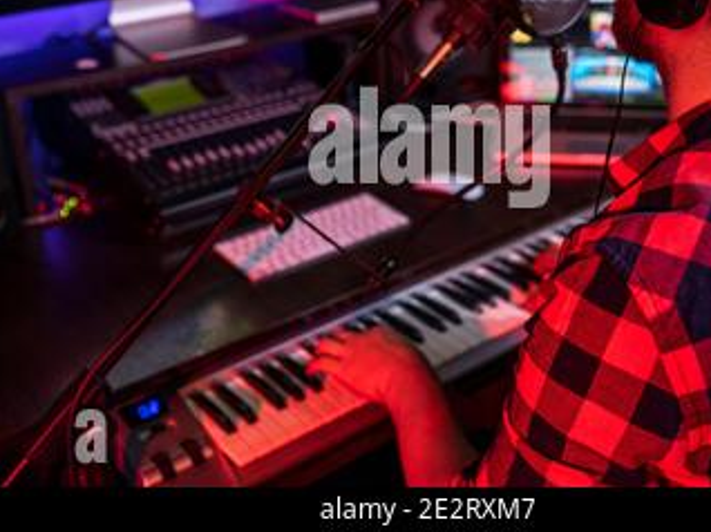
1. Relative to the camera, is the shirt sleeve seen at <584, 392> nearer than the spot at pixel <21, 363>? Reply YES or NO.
YES
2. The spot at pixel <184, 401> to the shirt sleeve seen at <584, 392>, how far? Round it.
About 56 centimeters
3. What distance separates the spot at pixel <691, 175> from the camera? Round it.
About 131 centimeters
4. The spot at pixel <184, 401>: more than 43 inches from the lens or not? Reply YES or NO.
YES
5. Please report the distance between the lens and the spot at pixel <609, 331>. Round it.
About 128 centimeters
